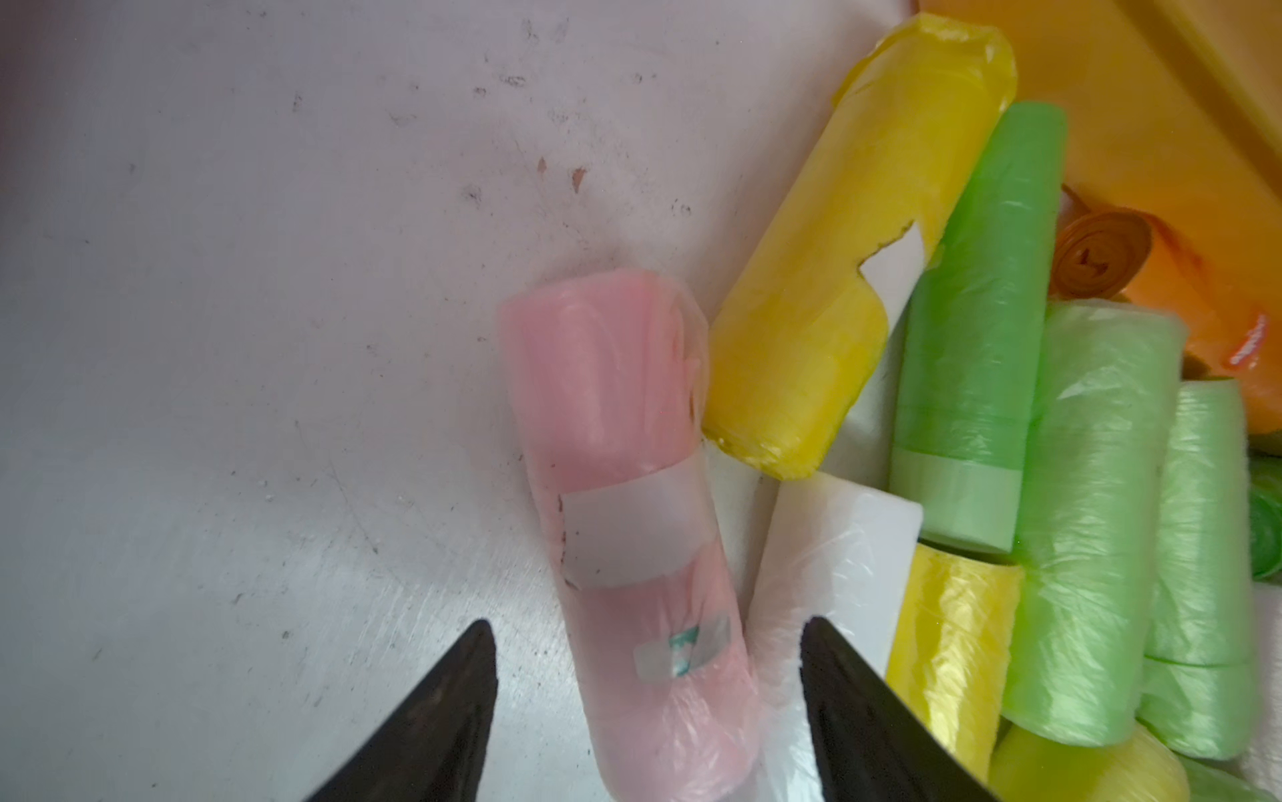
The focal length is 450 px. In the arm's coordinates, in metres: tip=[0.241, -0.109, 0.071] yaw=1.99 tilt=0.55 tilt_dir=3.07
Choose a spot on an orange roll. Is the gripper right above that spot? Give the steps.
Orange roll: pixel (1124, 257)
Where the gripper would land: (624, 612)
Error right in the picture ≈ 0.201 m
Error up in the picture ≈ 0.101 m
Picture right, in the arm's axes = (cos(yaw), sin(yaw)) = (cos(1.99), sin(1.99)) = (-0.407, 0.913)
Picture up, in the arm's axes = (-sin(yaw), cos(yaw)) = (-0.913, -0.407)
Move = error right × picture right + error up × picture up = 0.201 × (-0.407, 0.913) + 0.101 × (-0.913, -0.407) = (-0.174, 0.142) m
New position = tip + move = (0.241, -0.109) + (-0.174, 0.142) = (0.067, 0.033) m
Distance to move = √((-0.174)² + 0.142²) = 0.225 m
Lined up (within 0.02 m)? 0.225 ≥ 0.02, so no
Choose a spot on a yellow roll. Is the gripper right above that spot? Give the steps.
Yellow roll: pixel (816, 299)
Where the gripper would land: (624, 612)
Error right in the picture ≈ 0.056 m
Error up in the picture ≈ 0.076 m
Picture right, in the arm's axes = (cos(yaw), sin(yaw)) = (cos(1.99), sin(1.99)) = (-0.407, 0.913)
Picture up, in the arm's axes = (-sin(yaw), cos(yaw)) = (-0.913, -0.407)
Move = error right × picture right + error up × picture up = 0.056 × (-0.407, 0.913) + 0.076 × (-0.913, -0.407) = (-0.092, 0.020) m
New position = tip + move = (0.241, -0.109) + (-0.092, 0.020) = (0.149, -0.089) m
Distance to move = √((-0.092)² + 0.020²) = 0.094 m
Lined up (within 0.02 m)? 0.094 ≥ 0.02, so no
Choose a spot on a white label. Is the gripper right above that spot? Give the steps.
White label: pixel (638, 527)
Where the gripper would land: (624, 612)
Error right in the picture ≈ 0.002 m
Error up in the picture ≈ 0.020 m
Picture right, in the arm's axes = (cos(yaw), sin(yaw)) = (cos(1.99), sin(1.99)) = (-0.407, 0.913)
Picture up, in the arm's axes = (-sin(yaw), cos(yaw)) = (-0.913, -0.407)
Move = error right × picture right + error up × picture up = 0.002 × (-0.407, 0.913) + 0.020 × (-0.913, -0.407) = (-0.019, -0.006) m
New position = tip + move = (0.241, -0.109) + (-0.019, -0.006) = (0.222, -0.115) m
Distance to move = √((-0.019)² + (-0.006)²) = 0.01992 m
Lined up (within 0.02 m)? 0.01992 < 0.02, so yes
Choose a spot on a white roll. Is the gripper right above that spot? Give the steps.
White roll: pixel (843, 530)
Where the gripper would land: (624, 612)
Error right in the picture ≈ 0.071 m
Error up in the picture ≈ 0.011 m
Picture right, in the arm's axes = (cos(yaw), sin(yaw)) = (cos(1.99), sin(1.99)) = (-0.407, 0.913)
Picture up, in the arm's axes = (-sin(yaw), cos(yaw)) = (-0.913, -0.407)
Move = error right × picture right + error up × picture up = 0.071 × (-0.407, 0.913) + 0.011 × (-0.913, -0.407) = (-0.039, 0.060) m
New position = tip + move = (0.241, -0.109) + (-0.039, 0.060) = (0.202, -0.049) m
Distance to move = √((-0.039)² + 0.060²) = 0.072 m
Lined up (within 0.02 m)? 0.072 ≥ 0.02, so no
